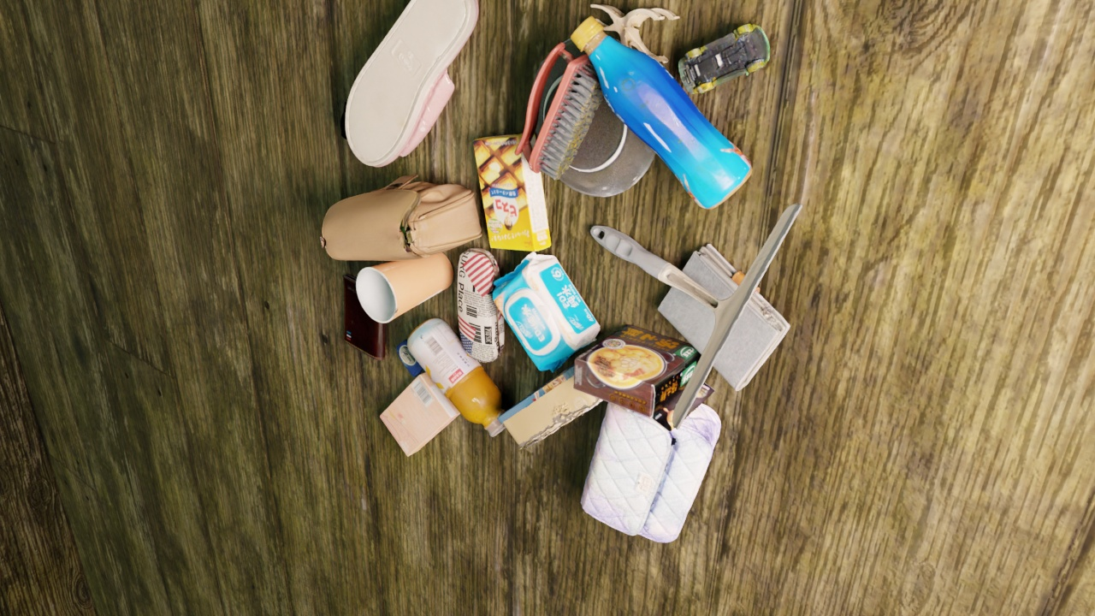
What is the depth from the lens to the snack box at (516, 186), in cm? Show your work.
Edge pixels: (503, 135), (522, 251)
True size parallel to the image plane ≈ 14.5 cm
Size in pixels = √((522 - 503)² + (251 - 135)²) = 118 px
Focal length ≈ 780 px
Depth = focal length · true size / size in pixels = 780 · 14.5 / 118 = 95.8 cm
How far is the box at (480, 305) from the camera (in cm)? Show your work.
Edge pixels: (475, 247), (484, 363)
True size parallel to the image plane ≈ 15.8 cm
Size in pixels = √((484 - 475)² + (363 - 247)²) = 116 px
Depth = focal length · true size / size in pixels = 780 · 15.8 / 116 = 106.2 cm
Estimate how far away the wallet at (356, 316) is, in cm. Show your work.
Edge pixels: (345, 275), (382, 358)
True size parallel to the image plane ≈ 14.8 cm
Size in pixels = √((382 - 345)² + (358 - 275)²) = 91 px
Depth = focal length · true size / size in pixels = 780 · 14.8 / 91 = 126.9 cm
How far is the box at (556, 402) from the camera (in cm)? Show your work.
Edge pixels: (518, 445), (591, 395)
True size parallel to the image plane ≈ 11.3 cm
Size in pixels = √((591 - 518)² + (445 - 395)²) = 88 px
Depth = focal length · true size / size in pixels = 780 · 11.3 / 88 = 100.2 cm
